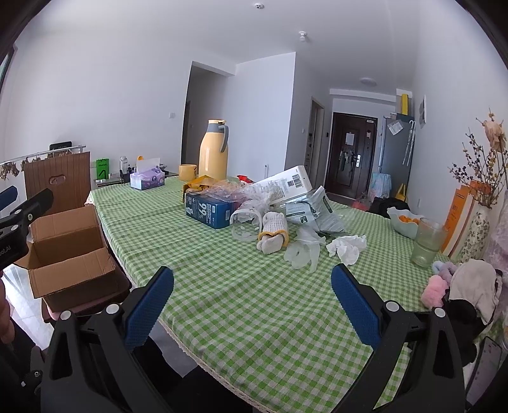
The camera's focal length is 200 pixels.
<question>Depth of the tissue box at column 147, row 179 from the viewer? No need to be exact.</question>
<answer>The camera is 0.72 meters from the tissue box at column 147, row 179.</answer>
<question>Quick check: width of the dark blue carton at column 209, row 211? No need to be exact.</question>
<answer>I'd say 0.07 meters.</answer>
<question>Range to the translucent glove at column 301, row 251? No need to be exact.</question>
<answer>The depth is 0.36 meters.</answer>
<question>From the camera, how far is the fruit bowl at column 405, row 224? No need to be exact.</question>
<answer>The fruit bowl at column 405, row 224 sits about 0.46 meters away.</answer>
